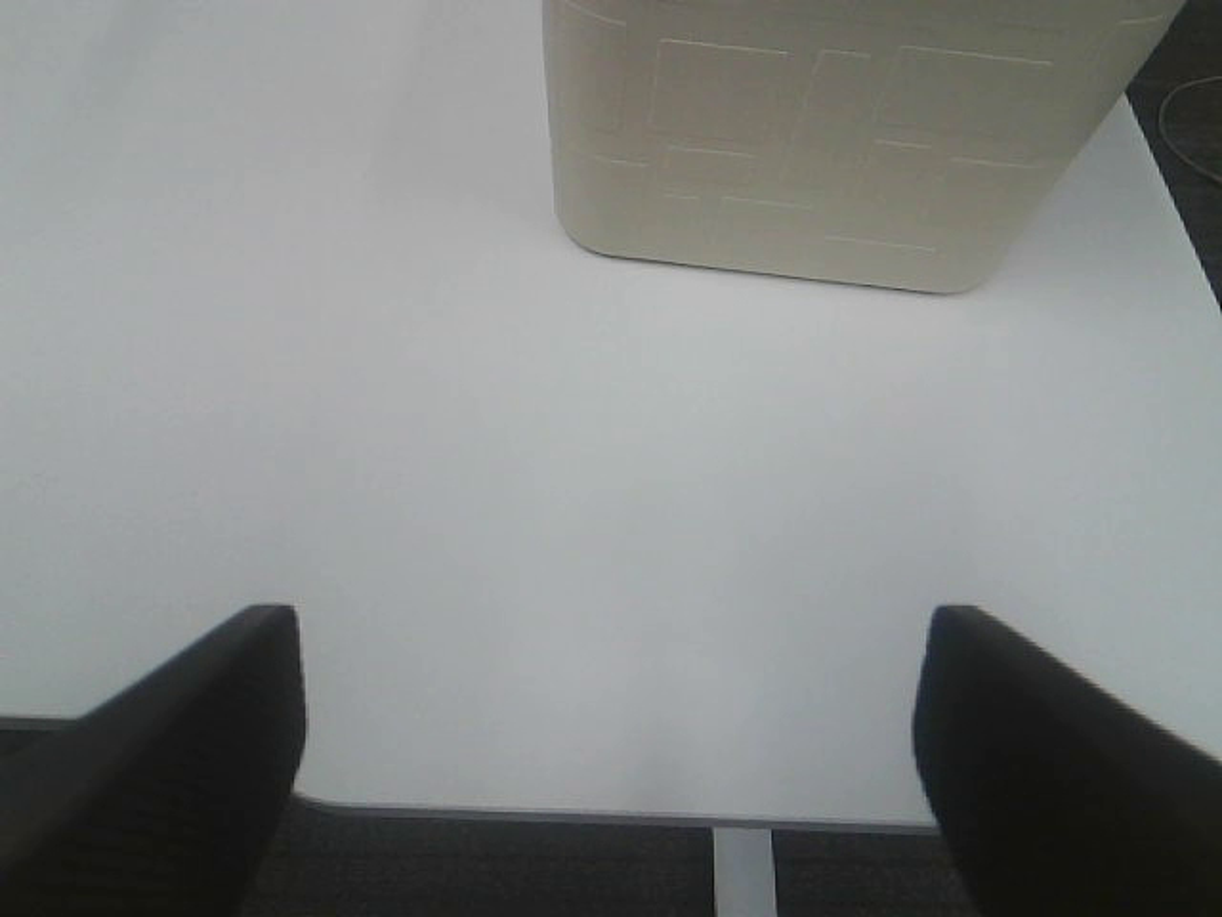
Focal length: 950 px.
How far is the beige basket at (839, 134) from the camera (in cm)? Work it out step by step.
True size: about 21.6 cm
Edges: (550, 147), (1083, 147)
Size in the image = 1083 - 550 = 533 px
Depth = focal length * true size / size in the image = 950 * 21.6 / 533 = 38.5 cm
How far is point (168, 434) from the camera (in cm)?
40.7
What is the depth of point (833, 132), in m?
0.38
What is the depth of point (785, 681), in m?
0.35
